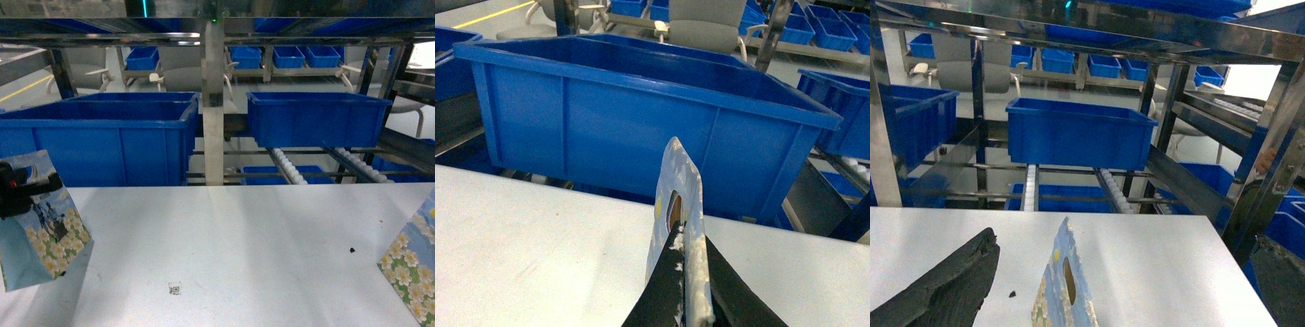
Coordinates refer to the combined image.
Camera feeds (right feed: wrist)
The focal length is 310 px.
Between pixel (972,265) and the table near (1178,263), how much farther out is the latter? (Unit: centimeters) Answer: Just about 40.4 cm.
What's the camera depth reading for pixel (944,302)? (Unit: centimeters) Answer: About 7.1 cm.
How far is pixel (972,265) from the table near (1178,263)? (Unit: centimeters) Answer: About 46.1 cm, straight-line.
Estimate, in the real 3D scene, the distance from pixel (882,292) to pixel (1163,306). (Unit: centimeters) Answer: The distance is about 36.0 cm.
